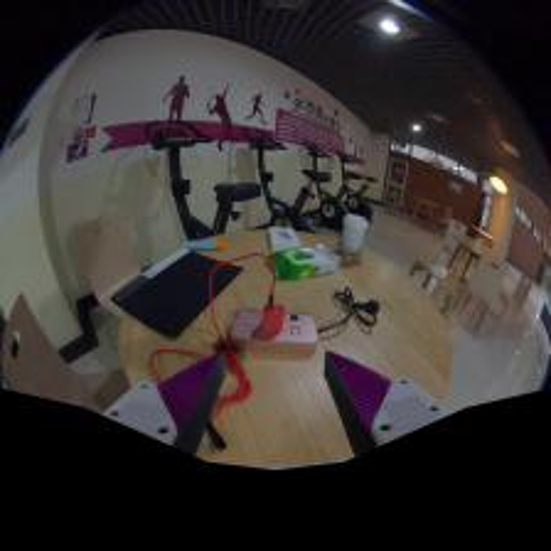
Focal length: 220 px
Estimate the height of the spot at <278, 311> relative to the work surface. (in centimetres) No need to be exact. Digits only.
7
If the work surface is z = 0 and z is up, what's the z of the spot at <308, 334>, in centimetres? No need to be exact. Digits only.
3
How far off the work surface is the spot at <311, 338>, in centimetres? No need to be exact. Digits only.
3
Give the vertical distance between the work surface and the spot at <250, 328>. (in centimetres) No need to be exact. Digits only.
3
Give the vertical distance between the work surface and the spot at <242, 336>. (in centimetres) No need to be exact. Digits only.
3
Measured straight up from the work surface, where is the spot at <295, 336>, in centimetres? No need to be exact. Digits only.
3
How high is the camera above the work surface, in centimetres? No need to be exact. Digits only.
32
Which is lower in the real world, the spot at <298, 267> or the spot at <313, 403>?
spot at <313, 403>
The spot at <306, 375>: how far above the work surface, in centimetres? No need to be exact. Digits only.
0
